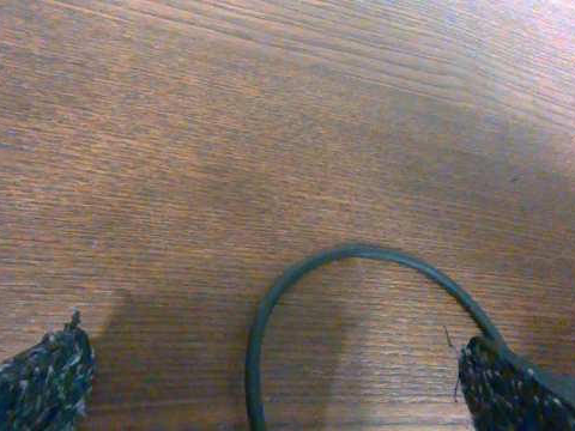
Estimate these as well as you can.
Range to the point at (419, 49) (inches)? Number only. 7.6
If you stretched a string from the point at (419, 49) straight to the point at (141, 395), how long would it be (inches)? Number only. 7.5
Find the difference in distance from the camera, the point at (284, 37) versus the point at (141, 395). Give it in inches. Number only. 2.7
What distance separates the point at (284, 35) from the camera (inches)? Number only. 6.7
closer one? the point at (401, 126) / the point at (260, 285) point at (260, 285)
